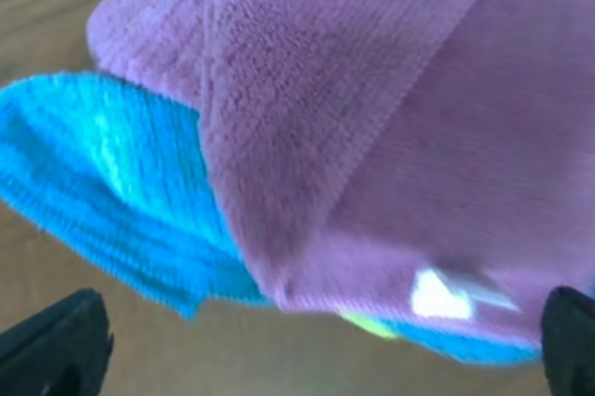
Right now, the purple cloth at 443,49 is 107 millimetres from the gripper tips.
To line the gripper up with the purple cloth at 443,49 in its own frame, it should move 42 millimetres to the right and 34 millimetres up.
